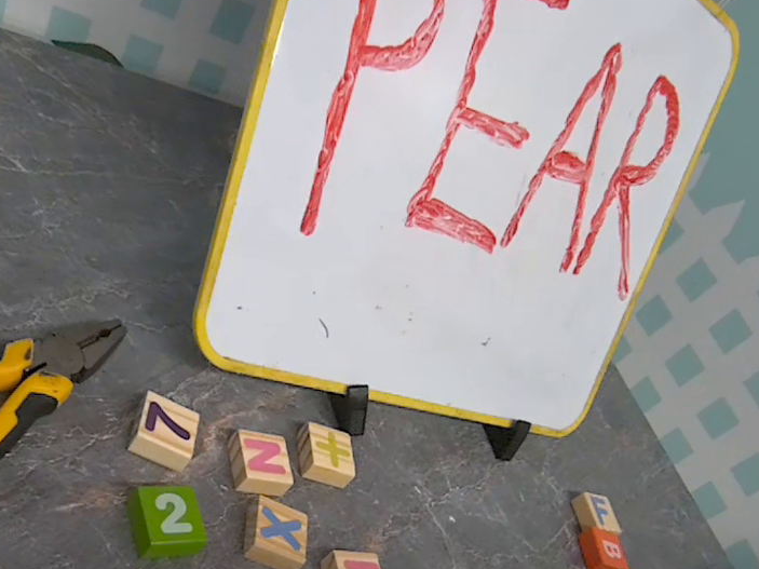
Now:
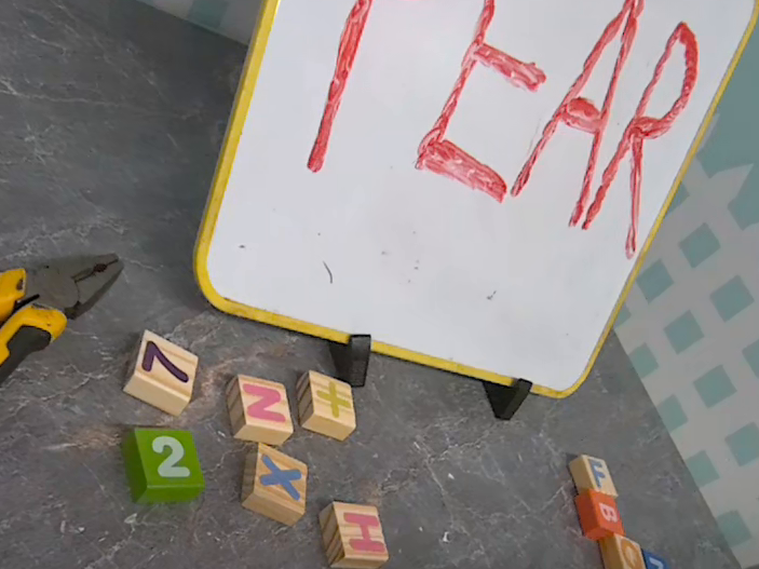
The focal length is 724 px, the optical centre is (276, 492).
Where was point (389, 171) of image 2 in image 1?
[379, 230]
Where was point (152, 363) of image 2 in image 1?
[155, 423]
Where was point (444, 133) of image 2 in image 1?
[432, 192]
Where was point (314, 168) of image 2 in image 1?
[307, 232]
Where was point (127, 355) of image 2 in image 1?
[131, 416]
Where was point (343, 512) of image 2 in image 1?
[344, 560]
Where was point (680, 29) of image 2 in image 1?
[660, 82]
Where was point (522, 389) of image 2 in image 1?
[521, 430]
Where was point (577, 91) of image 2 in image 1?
[560, 145]
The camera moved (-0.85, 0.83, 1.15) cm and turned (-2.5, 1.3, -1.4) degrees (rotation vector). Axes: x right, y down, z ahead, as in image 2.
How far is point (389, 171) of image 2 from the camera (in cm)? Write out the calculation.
In image 1: (379, 230)
Lens distortion: small, but non-square pixels can throw off triangulation
Depth by eye ≈ 39.0 cm
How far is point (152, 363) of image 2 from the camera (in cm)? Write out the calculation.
In image 1: (155, 423)
Lens distortion: small, but non-square pixels can throw off triangulation
Depth by eye ≈ 34.8 cm
